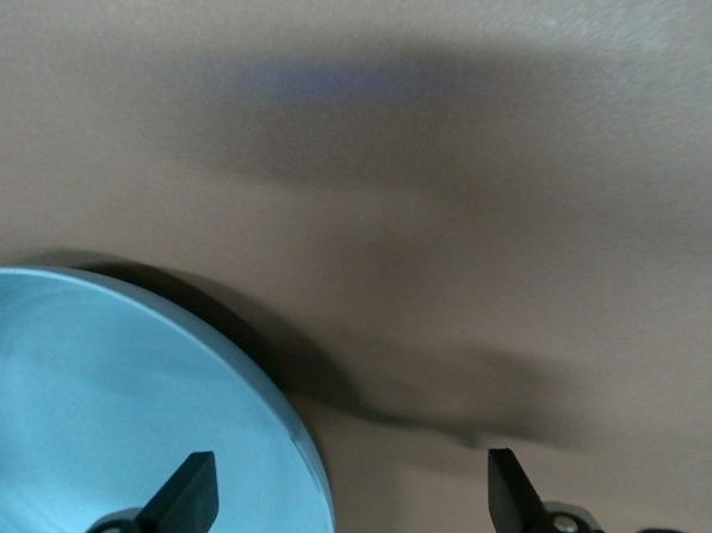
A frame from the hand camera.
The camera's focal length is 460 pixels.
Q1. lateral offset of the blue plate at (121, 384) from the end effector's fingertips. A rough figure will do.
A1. Left: 10 centimetres

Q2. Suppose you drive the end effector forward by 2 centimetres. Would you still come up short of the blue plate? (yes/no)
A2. Yes

